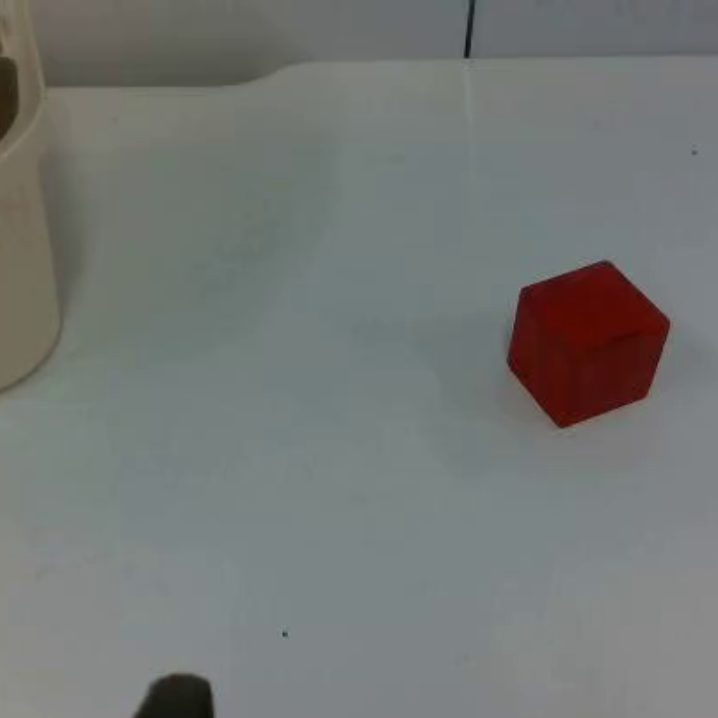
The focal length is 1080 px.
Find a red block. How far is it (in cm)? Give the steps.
Location: (587, 343)
Opposite edges: (511, 370), (663, 314)
Size in the image = √((663 − 511)² + (370 − 314)²) = 162 px
Physical size ≈ 7.7 cm
Depth = focal length × physical size / size in the image = 1080 × 7.7 / 162 = 51.3 cm
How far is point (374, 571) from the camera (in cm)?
47.4
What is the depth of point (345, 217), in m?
0.64
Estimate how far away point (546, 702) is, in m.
0.43
